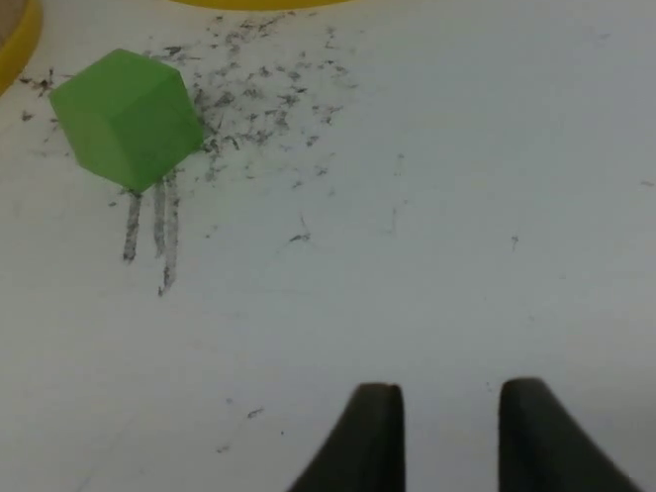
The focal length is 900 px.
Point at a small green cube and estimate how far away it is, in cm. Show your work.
Pixel: (130, 122)
Opposite edges: (93, 63), (165, 173)
Size in the image = √((165 − 93)² + (173 − 63)²) = 131 px
True size ≈ 4.8 cm
Depth = focal length × true size ÷ size in the image = 900 × 4.8 ÷ 131 = 33.0 cm
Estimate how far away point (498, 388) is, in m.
0.260
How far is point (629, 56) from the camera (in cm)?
36.6
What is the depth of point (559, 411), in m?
0.103
